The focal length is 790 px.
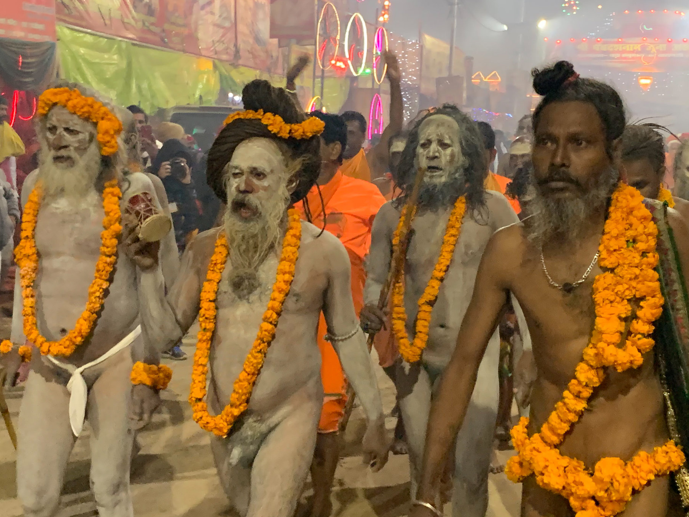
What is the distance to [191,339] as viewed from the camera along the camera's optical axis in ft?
34.4

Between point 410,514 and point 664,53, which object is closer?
point 410,514

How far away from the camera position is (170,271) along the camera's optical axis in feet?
13.2

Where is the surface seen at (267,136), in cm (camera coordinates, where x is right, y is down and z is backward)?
(-33, -52, -336)

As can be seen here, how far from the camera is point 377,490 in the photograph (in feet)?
18.1

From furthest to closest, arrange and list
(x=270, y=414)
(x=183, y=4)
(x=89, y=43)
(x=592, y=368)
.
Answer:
(x=183, y=4) → (x=89, y=43) → (x=270, y=414) → (x=592, y=368)

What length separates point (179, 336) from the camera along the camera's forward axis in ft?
10.9

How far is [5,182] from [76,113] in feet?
17.6

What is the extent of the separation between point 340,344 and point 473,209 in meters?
1.26

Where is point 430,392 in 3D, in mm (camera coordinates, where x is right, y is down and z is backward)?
(443, 695, -4064)

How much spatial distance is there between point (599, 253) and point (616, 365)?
0.37 m

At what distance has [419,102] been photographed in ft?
111

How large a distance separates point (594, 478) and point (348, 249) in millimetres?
3076

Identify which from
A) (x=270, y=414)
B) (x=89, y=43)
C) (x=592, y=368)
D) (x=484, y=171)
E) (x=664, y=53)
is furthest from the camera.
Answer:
(x=664, y=53)

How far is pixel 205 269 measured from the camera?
3336 millimetres

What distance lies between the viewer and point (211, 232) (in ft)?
11.3

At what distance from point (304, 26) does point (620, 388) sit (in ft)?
66.6

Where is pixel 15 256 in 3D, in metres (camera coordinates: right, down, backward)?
(-1.62, -0.01, -3.86)

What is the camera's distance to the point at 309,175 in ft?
11.5

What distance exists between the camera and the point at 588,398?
2.47 meters

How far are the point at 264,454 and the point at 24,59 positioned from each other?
446 inches

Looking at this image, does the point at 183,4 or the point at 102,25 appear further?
the point at 183,4

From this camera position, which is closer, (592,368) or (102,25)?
(592,368)
